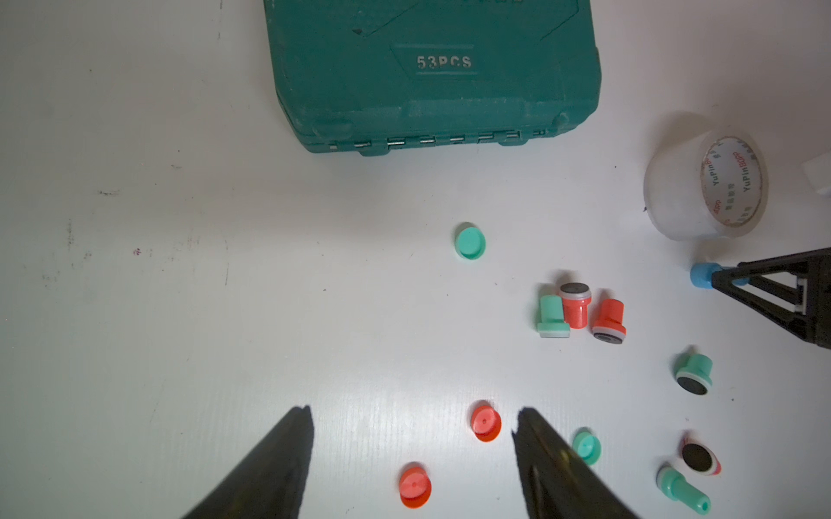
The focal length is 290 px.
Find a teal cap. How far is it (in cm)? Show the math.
Pixel: (470, 243)
Edge pixels: (456, 235), (485, 249)
Span in pixels = sqrt((485 - 456)^2 + (249 - 235)^2) = 32 px
True span: about 2.8 cm
Depth = focal length * true span / span in pixels = 290 * 2.8 / 32 = 25.4 cm
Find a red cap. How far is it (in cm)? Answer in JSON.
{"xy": [485, 421], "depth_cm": 25.5}
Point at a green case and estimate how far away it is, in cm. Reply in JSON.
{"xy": [431, 75], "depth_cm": 19.6}
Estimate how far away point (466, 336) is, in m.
0.26
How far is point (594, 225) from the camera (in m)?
0.29
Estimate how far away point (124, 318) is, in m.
0.20
